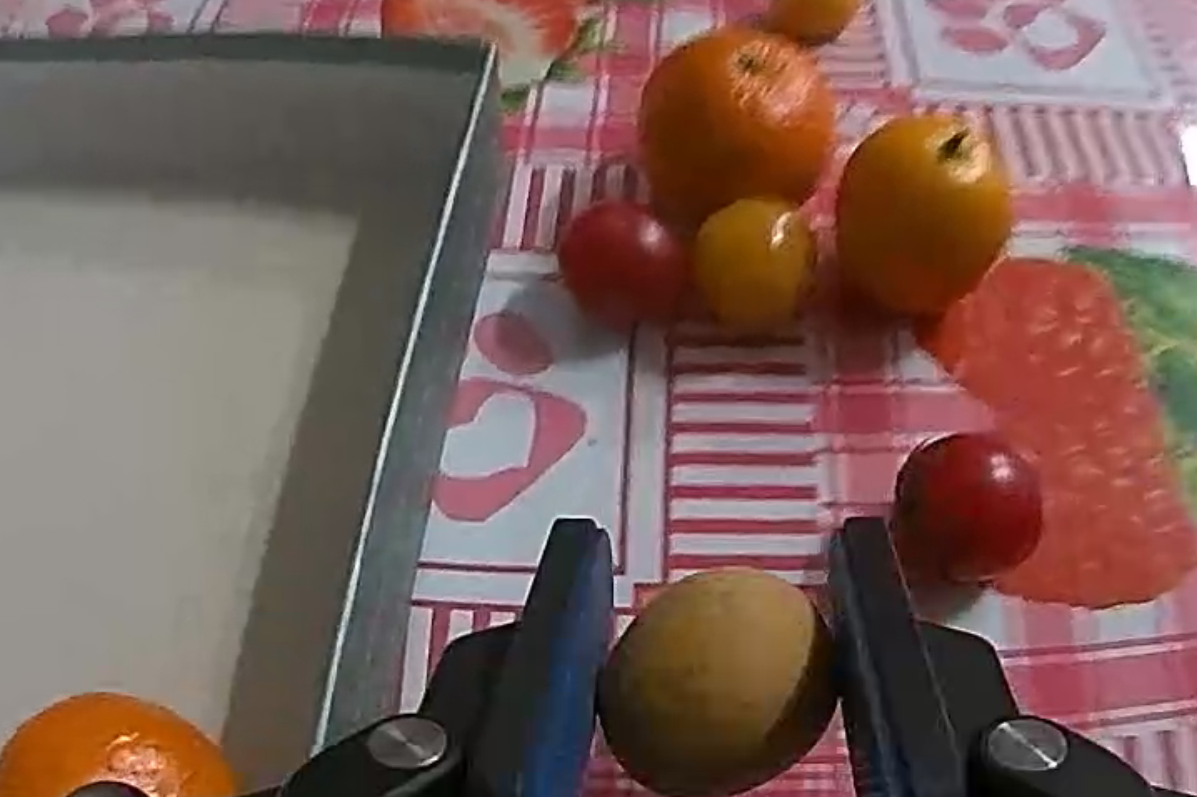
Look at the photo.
Which of the red tomato at (622, 262) or the yellow fruit at (714, 691) survives longer if the picture is cropped downward from its top? Answer: the yellow fruit
Which side edge of the frame is the white tray at (29, 375) closest to: right or left? Answer: left
After rotating the image 180 degrees, would the yellow fruit at (714, 691) be shown higher than the red tomato at (622, 262)? Answer: yes
A robot ignoring depth compares the image sizes of the red tomato at (622, 262) and the yellow fruit at (714, 691). Would it overestimate or underestimate the true size of the red tomato at (622, 262) relative to the yellow fruit at (714, 691)? Answer: underestimate
